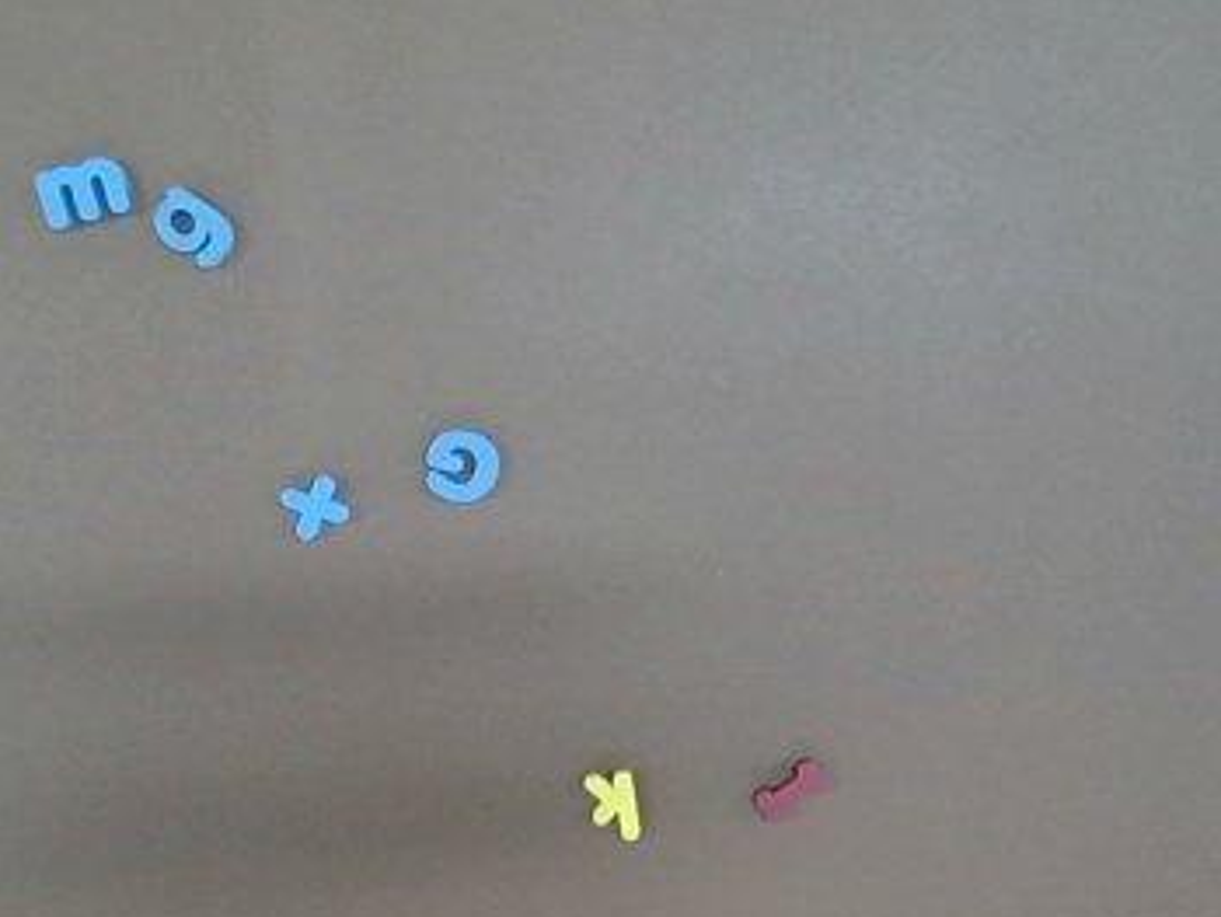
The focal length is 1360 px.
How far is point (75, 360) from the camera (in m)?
0.594
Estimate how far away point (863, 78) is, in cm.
56.5
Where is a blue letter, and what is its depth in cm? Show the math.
Location: (88, 190)
Edge pixels: (39, 202), (127, 182)
Apparent size = √((127 − 39)² + (202 − 182)²) = 90 px
Actual size ≈ 4.0 cm
Distance from the camera = focal length × actual size / apparent size = 1360 × 4.0 / 90 = 60.4 cm
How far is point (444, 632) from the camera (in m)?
0.619
